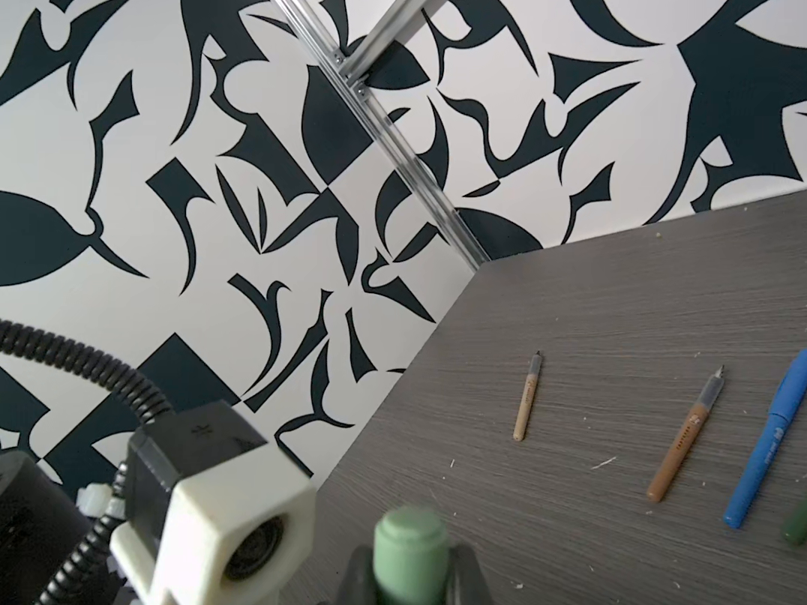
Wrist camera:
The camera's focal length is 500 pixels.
Answer: to be horizontally centred in the photo, the blue pen at [799, 372] moves left.
to get centred horizontally in the frame, the tan pen at [700, 410] needs to go left.
